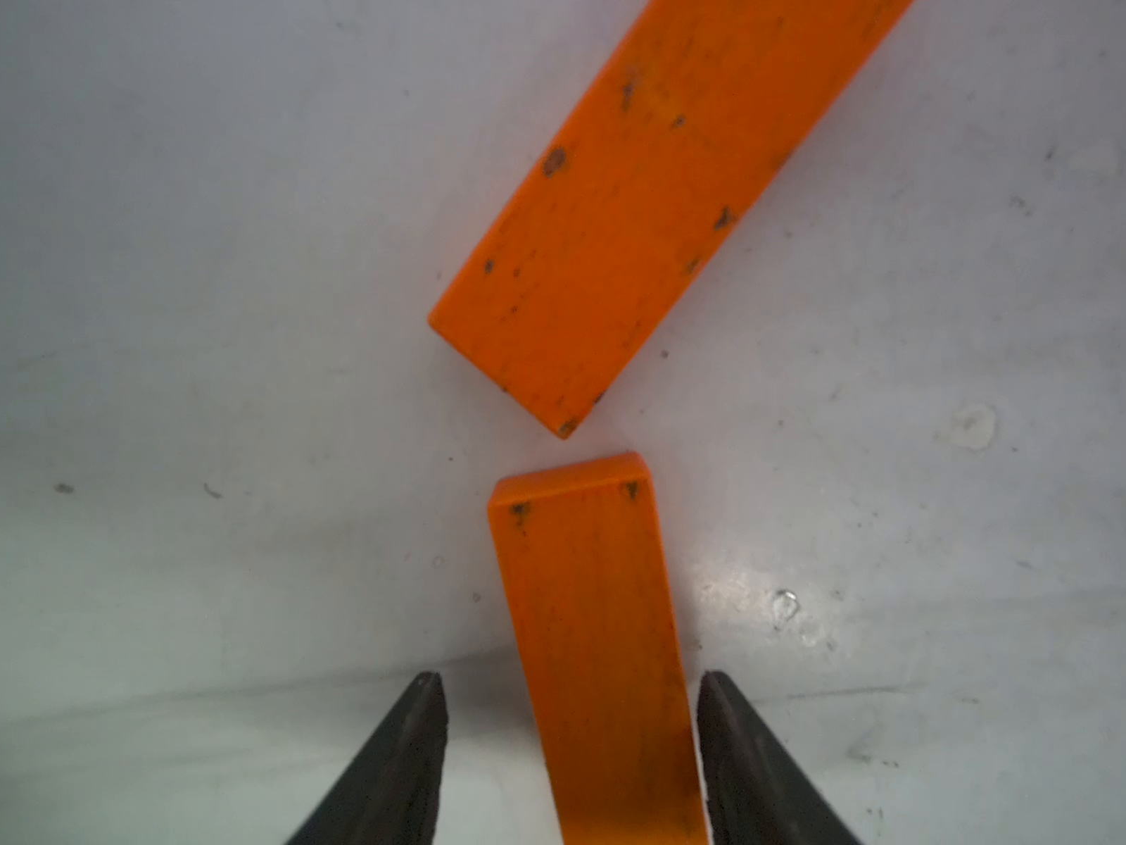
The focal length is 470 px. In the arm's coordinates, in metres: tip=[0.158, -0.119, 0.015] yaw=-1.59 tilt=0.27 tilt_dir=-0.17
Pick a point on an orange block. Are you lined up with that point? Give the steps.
Orange block: at (590, 643)
Where the gripper would land: (559, 693)
Gap right in the image ≈ 0.005 m
Gap up in the image ≈ 0.016 m
Image right, in the arm's axes = (cos(yaw), sin(yaw)) = (cos(-1.59), sin(-1.59)) = (-0.019, -1.000)
Image up, in the arm's axes = (-sin(yaw), cos(yaw)) = (1.000, -0.019)
Move = gap right × image right + gap up × image up = 0.005 × (-0.019, -1.000) + 0.016 × (1.000, -0.019) = (0.016, -0.005) m
Goal = tip + move = (0.158, -0.119) + (0.016, -0.005) = (0.174, -0.124) m
Distance to move = √(0.016² + (-0.005)²) = 0.017 m
Lined up (within 0.02 m)? 0.017 < 0.02, so yes
